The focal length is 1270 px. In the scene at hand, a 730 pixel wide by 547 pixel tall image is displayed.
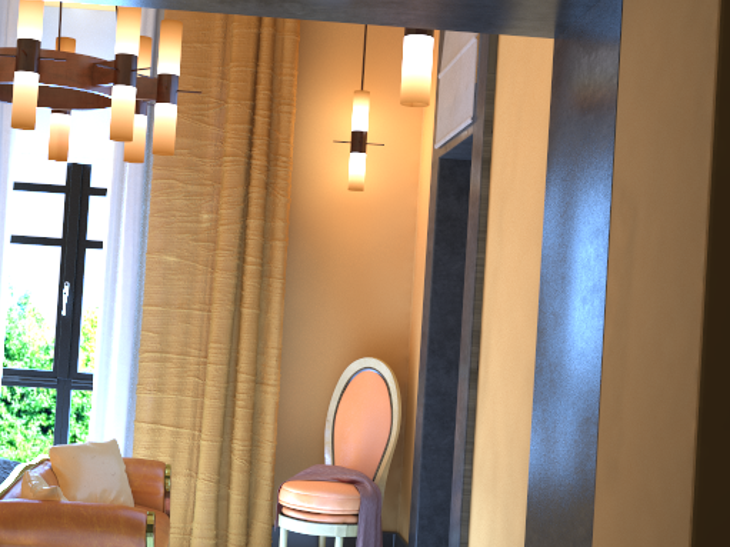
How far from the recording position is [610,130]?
9.22 feet

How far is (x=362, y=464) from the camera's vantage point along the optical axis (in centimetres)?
664

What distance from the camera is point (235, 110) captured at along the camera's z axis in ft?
22.0

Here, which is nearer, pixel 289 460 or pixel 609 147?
pixel 609 147

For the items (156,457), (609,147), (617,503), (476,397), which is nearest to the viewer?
(617,503)

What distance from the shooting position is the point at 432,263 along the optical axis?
6214mm

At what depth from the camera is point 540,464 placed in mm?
3205

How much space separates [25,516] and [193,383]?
2312mm

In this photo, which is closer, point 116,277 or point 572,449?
point 572,449

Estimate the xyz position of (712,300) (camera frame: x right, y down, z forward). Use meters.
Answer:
(0.59, 0.05, 2.21)

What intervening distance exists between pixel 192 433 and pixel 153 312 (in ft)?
2.23

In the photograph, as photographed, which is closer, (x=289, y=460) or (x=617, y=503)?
(x=617, y=503)

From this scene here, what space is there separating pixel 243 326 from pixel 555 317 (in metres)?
3.70

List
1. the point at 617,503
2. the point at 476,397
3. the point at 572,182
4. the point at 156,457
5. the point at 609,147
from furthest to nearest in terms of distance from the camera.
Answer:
the point at 156,457 → the point at 476,397 → the point at 572,182 → the point at 609,147 → the point at 617,503

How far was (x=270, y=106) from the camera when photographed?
679cm

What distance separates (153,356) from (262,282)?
2.30 feet

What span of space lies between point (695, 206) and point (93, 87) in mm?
3014

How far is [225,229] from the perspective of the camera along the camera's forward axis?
6.68 m

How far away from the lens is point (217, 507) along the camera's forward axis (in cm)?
671

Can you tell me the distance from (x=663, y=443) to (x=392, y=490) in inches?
185

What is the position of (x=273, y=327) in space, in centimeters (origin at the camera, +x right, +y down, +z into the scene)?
(-49, 29, 673)

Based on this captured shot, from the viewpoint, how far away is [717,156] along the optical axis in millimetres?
2222

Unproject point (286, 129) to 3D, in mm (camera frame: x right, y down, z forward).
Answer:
(-421, -771, 6759)
